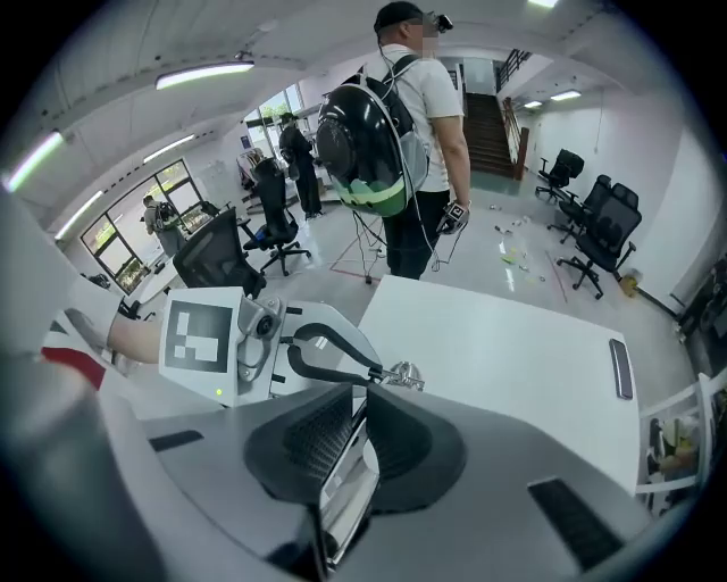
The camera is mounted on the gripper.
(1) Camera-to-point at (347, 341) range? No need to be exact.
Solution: Around 16 cm.
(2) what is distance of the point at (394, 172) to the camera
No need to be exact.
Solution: Around 37 cm.
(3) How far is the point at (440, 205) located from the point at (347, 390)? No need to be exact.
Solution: Around 59 cm.
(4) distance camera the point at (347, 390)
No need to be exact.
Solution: Around 10 cm.
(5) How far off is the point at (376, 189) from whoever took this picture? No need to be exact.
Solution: Around 40 cm.
